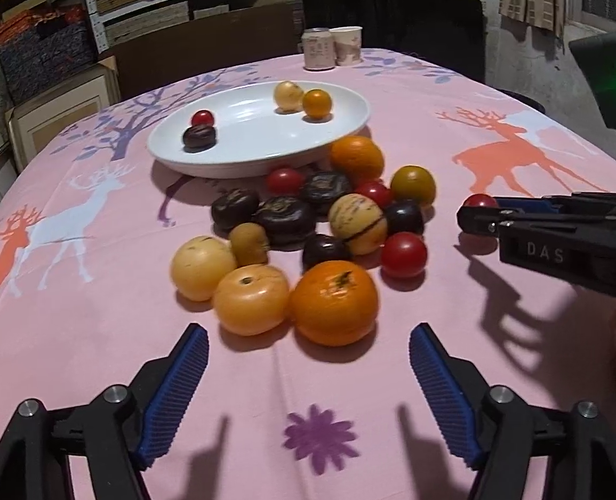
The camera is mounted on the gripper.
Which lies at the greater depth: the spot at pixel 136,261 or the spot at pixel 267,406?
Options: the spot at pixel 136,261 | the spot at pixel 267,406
the spot at pixel 136,261
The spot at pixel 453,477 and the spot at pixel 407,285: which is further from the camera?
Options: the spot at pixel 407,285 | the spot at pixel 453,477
the spot at pixel 407,285
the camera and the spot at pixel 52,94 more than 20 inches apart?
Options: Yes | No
Yes
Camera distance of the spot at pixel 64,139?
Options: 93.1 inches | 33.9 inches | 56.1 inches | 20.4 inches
20.4 inches
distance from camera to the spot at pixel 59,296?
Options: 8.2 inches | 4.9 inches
8.2 inches
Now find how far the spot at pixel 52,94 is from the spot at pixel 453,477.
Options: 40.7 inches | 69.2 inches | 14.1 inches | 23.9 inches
69.2 inches
